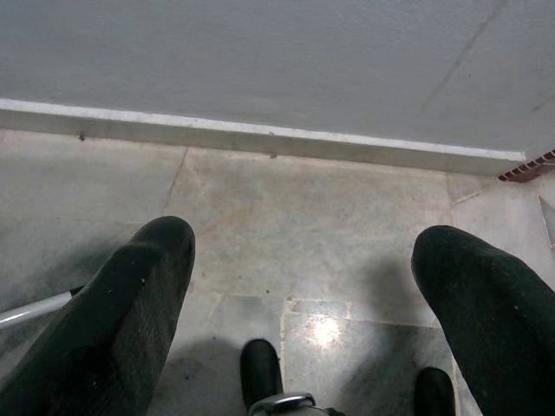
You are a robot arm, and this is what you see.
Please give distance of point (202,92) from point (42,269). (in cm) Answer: 44.3cm
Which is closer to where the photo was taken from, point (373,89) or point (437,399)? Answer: Point (373,89)
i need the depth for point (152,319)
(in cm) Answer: 7.1cm
